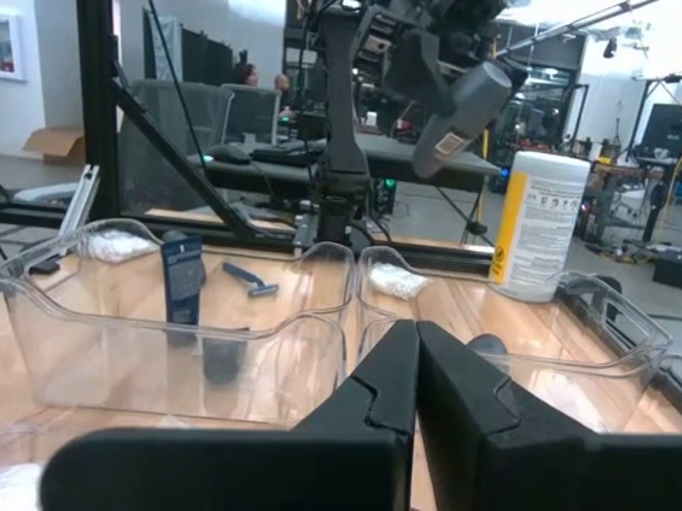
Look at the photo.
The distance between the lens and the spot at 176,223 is 81cm.
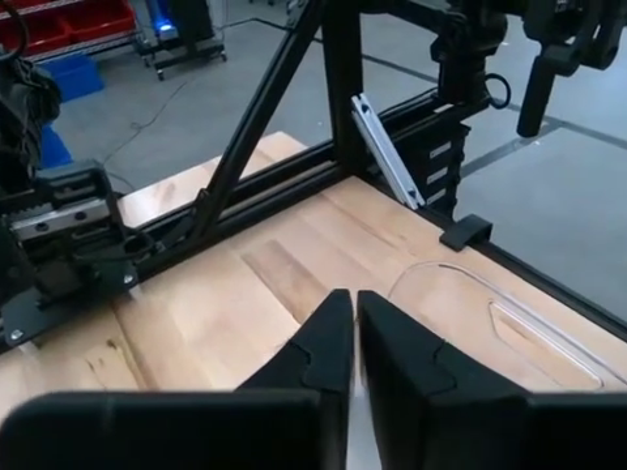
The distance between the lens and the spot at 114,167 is 245cm.
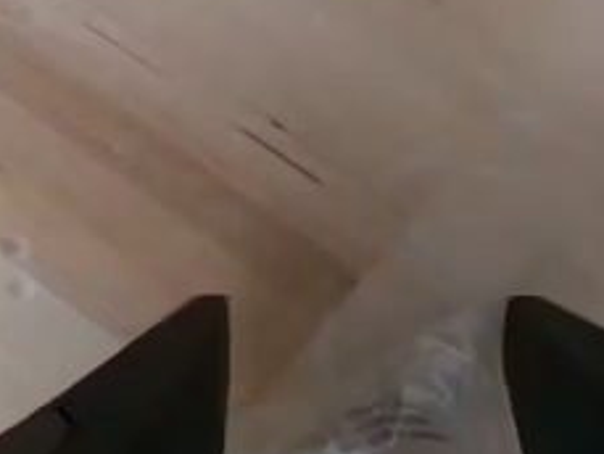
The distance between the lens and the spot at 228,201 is 11cm.
